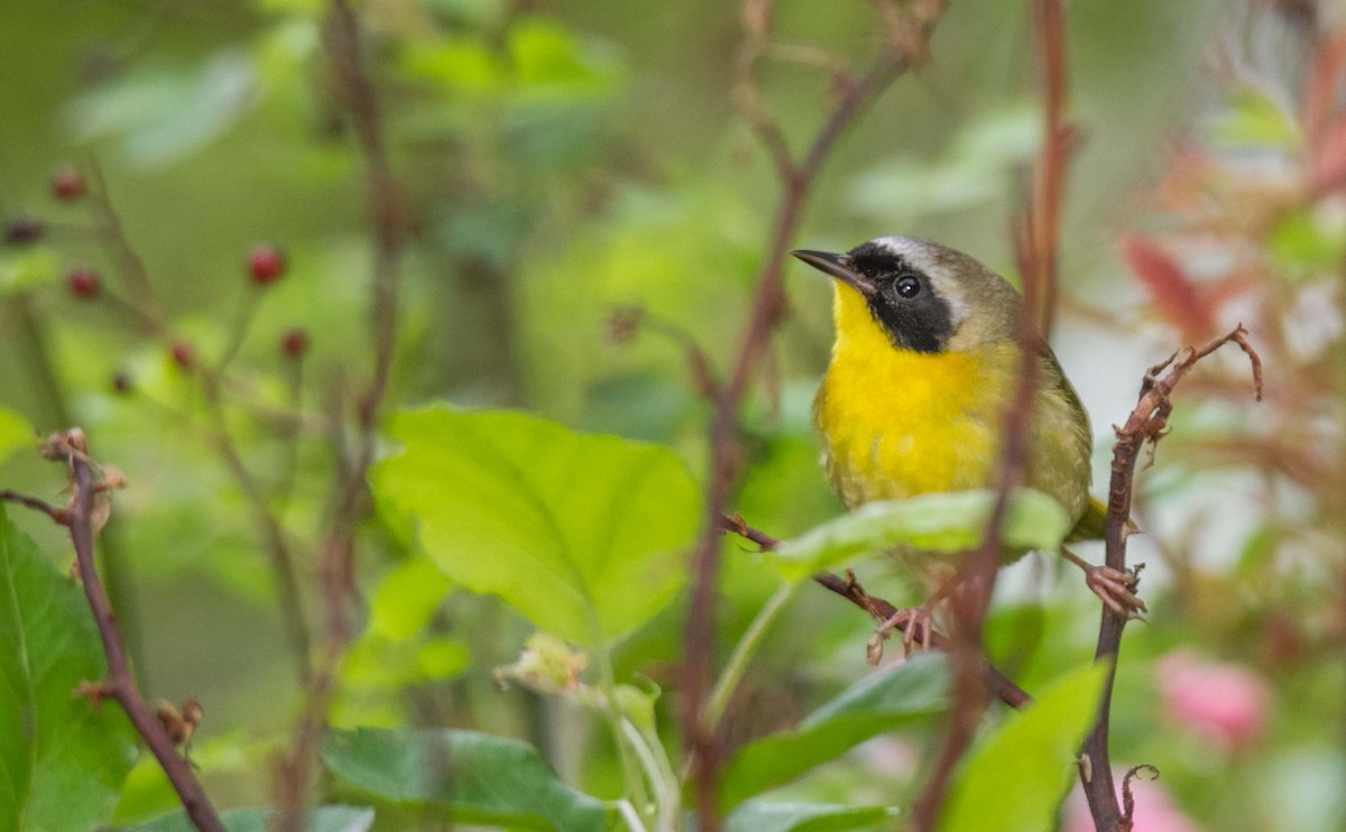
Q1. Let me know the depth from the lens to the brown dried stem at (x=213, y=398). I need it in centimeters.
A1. Its depth is about 50.0cm.

